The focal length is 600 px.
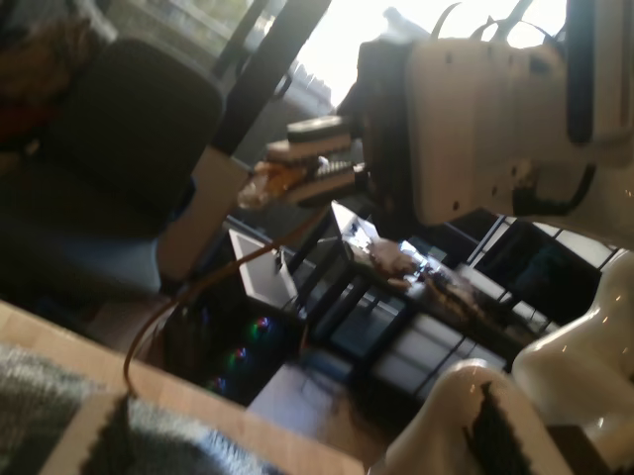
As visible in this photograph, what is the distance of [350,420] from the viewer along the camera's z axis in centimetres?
261.5

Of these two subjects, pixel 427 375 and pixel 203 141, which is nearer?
pixel 203 141

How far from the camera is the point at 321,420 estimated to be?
2.479m

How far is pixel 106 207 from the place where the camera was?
68.87 inches

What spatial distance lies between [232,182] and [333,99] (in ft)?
3.592

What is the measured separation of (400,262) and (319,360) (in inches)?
39.23

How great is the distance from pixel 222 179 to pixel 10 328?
5.334ft

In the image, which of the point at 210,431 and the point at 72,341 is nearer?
the point at 210,431

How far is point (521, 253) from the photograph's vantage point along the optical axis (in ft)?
7.730

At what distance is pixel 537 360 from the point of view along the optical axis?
0.656 metres

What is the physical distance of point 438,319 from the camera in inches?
83.76

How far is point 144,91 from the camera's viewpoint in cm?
165.7

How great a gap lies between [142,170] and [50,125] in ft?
0.893

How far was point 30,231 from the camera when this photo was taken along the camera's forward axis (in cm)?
142.3

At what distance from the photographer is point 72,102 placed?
165.8 cm

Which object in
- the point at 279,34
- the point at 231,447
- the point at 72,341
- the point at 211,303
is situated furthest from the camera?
the point at 279,34

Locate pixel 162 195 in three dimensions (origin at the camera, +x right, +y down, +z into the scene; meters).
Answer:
(-0.445, -0.134, 1.737)

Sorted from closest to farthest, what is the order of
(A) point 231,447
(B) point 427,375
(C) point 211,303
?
(A) point 231,447 → (C) point 211,303 → (B) point 427,375

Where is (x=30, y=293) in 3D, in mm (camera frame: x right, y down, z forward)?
(-816, 145, 1726)

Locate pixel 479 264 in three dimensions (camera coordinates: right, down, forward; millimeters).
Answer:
(639, 89, 2391)

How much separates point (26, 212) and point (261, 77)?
49.05 inches

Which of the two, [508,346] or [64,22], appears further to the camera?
[508,346]

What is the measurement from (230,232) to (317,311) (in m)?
0.472
